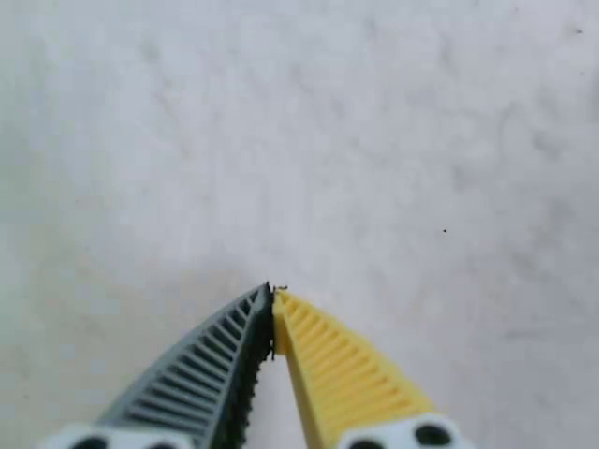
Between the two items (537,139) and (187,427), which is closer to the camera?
(187,427)

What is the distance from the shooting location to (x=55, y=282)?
0.151 meters

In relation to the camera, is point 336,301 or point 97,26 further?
point 97,26

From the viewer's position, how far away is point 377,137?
0.153m

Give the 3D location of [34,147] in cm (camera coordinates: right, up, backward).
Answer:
(-10.2, 3.0, -16.2)

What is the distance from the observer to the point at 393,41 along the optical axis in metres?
0.159

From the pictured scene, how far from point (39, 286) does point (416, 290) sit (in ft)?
0.433

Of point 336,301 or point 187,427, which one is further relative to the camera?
point 336,301

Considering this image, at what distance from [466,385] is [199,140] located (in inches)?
4.92

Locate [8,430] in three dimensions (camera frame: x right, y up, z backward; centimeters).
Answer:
(-9.8, -6.9, -14.1)

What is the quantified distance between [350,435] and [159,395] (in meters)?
0.039

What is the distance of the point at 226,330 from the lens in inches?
4.25

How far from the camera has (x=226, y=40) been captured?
16.5cm

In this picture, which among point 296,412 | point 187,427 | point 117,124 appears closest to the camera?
point 187,427

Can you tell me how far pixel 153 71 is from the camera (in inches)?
6.47

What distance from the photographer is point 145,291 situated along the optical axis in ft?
0.486

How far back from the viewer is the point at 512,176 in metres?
0.148

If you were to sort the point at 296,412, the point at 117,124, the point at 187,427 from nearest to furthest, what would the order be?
the point at 187,427 → the point at 296,412 → the point at 117,124

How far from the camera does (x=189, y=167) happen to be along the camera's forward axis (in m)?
0.156

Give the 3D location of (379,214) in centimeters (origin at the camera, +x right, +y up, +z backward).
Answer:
(2.8, 0.4, -14.8)

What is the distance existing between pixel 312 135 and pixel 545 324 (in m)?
0.101

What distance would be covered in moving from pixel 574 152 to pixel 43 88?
0.199 m

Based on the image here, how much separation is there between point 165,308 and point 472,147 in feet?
0.399
